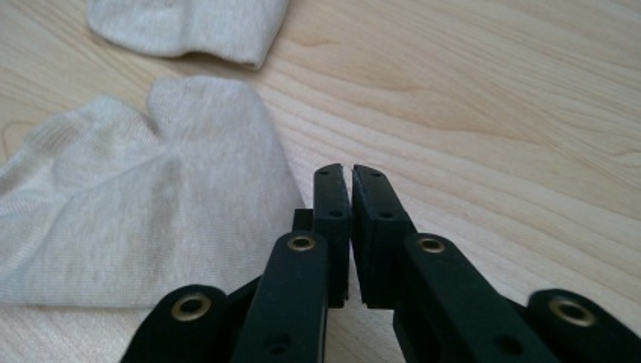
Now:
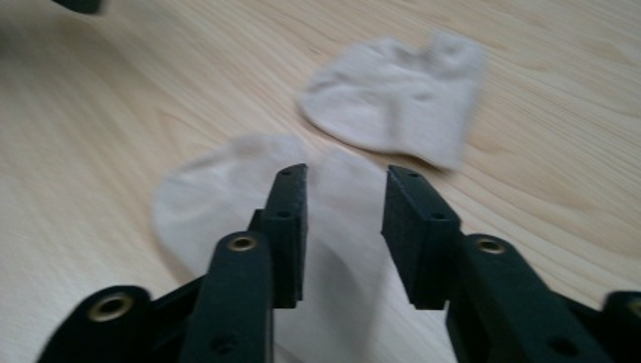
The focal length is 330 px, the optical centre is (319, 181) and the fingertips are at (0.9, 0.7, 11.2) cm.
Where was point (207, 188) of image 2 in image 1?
out of view
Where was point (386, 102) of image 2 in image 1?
[183, 1]
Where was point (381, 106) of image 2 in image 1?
[178, 7]
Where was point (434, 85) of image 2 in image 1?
out of view
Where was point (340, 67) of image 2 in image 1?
out of view
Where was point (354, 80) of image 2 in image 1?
out of view
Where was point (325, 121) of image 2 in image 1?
[115, 32]
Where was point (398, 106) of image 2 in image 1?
[191, 2]
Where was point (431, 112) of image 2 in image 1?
[228, 3]
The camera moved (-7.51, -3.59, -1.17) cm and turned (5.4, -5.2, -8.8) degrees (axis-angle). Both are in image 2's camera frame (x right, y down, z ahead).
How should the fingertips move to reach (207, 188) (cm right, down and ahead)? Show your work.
In image 1: out of view, so can't triangulate
Estimated depth ≈ 15.6 cm
Right of the camera = (x − centre x) × depth / focal length = (207 − 319) × 15.6 / 330 = -5.3 cm
Down from the camera = (y − centre y) × depth / focal length = (188 − 181) × 15.6 / 330 = 0.3 cm
Offset = (right, down, depth) − fingertips = (-5.3, 0.3, 15.6) − (0.9, 0.7, 11.2) = (-6.2, -0.4, 4.4) cm
Would closing now pinch that exact spot? no
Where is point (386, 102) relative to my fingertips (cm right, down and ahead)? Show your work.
In image 1: (183, 1)
Lens distortion: small
Corrected for the turn = (183, 1) rotated by (-5.4, 5.2, 8.8) degrees = (246, 29)
Shift in x = 246 − 386 = -140 px
Pixels from centre = 246 − 319 = -73 px
Depth = (focal length × move right − pixels from centre × move ahead) / shift = (330 × (-7.51) − (-73) × (-1.17)) / (-140) = (-2478.3 − 85.41) / (-140) = -2563.71 / (-140) = 18.3 cm
Right of the camera = (x − centre x) × depth / focal length = (386 − 319) × 18.3 / 330 = 3.7 cm
Down from the camera = (y − centre y) × depth / focal length = (102 − 181) × 18.3 / 330 = -4.4 cm
Offset = (right, down, depth) − fingertips = (3.7, -4.4, 18.3) − (0.9, 0.7, 11.2) = (2.8, -5.1, 7.1) cm
Would closing now pinch that exact spot? no
